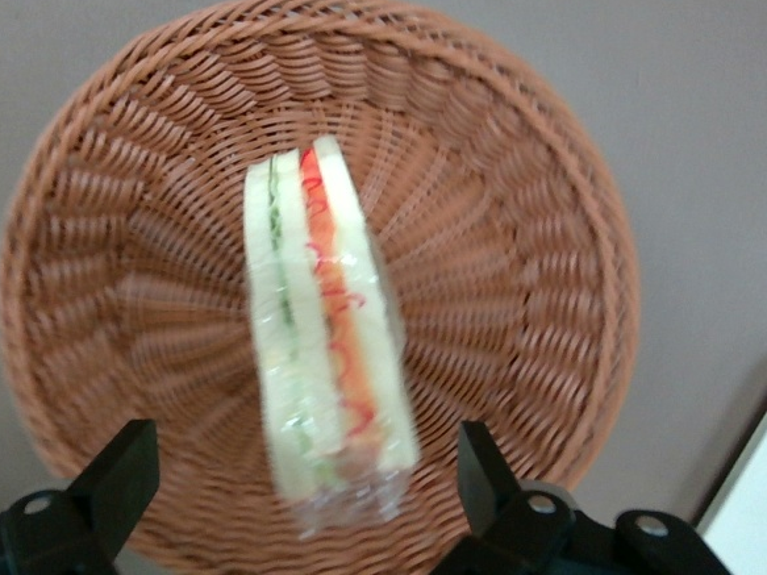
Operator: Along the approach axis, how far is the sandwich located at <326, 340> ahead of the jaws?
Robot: Roughly 19 mm.
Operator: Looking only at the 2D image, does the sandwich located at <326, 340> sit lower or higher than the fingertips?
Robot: Higher.
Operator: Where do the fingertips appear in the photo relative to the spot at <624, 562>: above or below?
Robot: Above.
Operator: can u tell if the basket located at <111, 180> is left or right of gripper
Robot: Left.
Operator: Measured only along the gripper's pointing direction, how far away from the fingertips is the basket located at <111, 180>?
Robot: Roughly 99 mm.
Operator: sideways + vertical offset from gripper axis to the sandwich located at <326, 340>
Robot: 4 mm right, 24 mm up.
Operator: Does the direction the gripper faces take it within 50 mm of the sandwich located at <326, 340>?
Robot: Yes.
